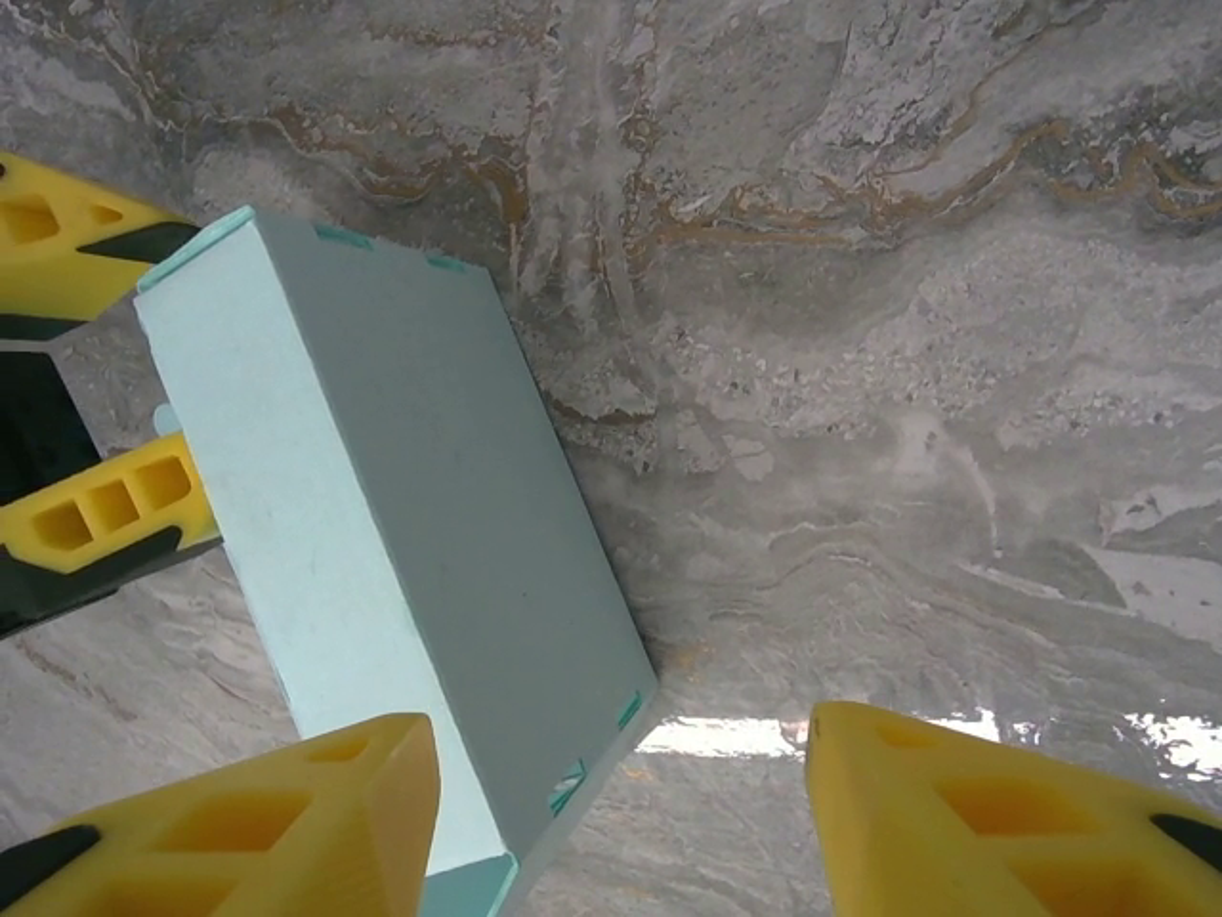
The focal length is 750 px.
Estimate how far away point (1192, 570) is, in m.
0.178
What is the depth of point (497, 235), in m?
0.250
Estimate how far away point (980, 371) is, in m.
0.192
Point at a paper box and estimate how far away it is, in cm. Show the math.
Location: (384, 518)
Endpoints: (259, 211), (554, 849)
Size in the image = sqrt((554 - 259)^2 + (849 - 211)^2) = 703 px
Physical size: about 15.6 cm
Distance from the camera = focal length * physical size / size in the image = 750 * 15.6 / 703 = 16.6 cm
